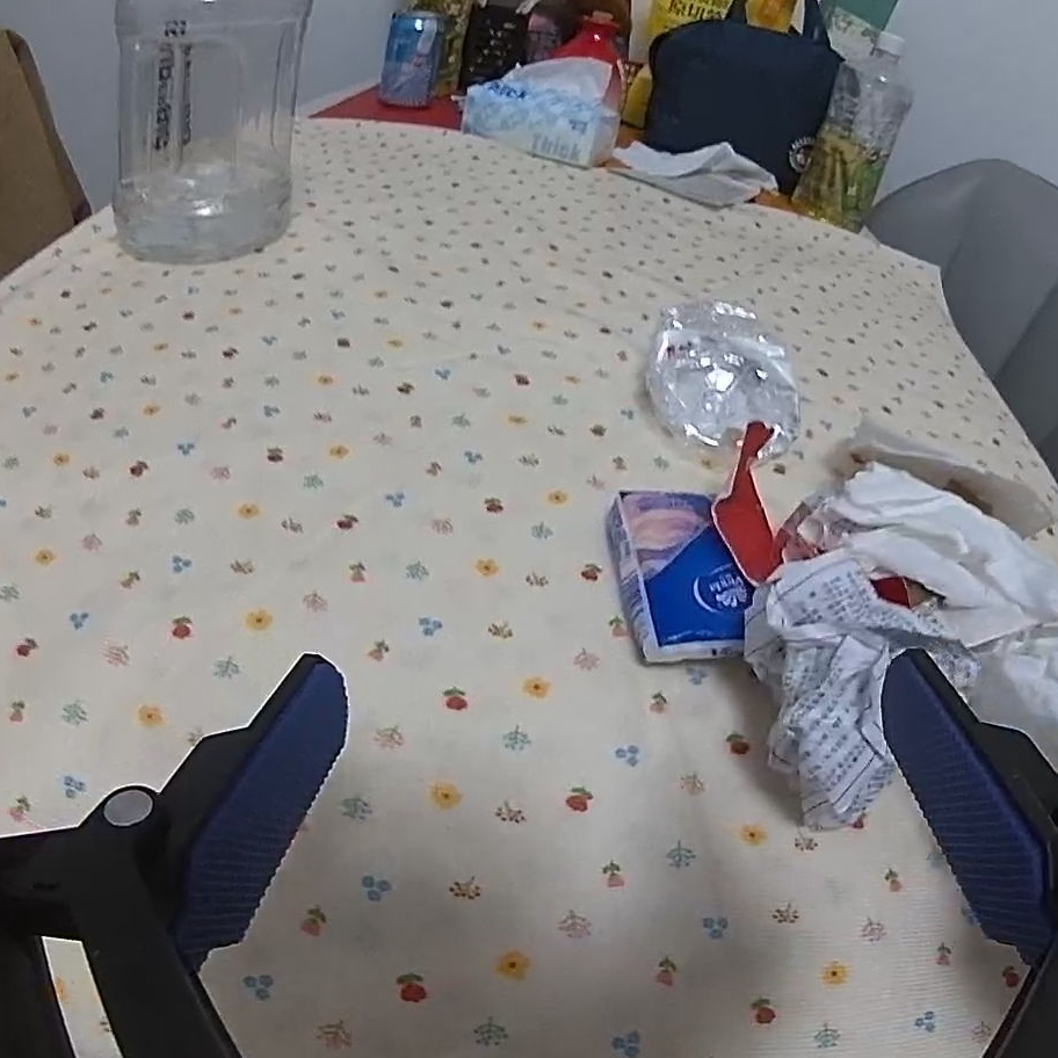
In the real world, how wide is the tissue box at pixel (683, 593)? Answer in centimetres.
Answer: 3.9 centimetres.
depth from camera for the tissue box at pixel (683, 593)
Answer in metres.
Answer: 0.229 metres.
